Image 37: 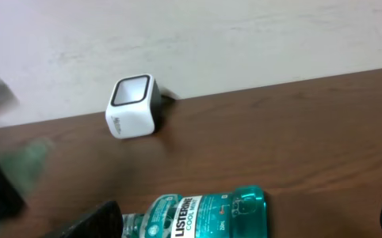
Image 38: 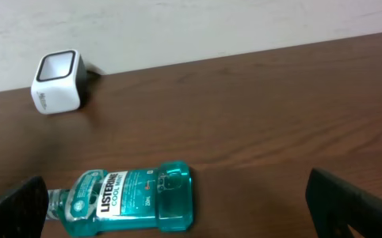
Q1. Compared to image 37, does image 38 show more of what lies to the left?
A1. no

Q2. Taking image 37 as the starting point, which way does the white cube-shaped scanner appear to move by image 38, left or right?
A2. left

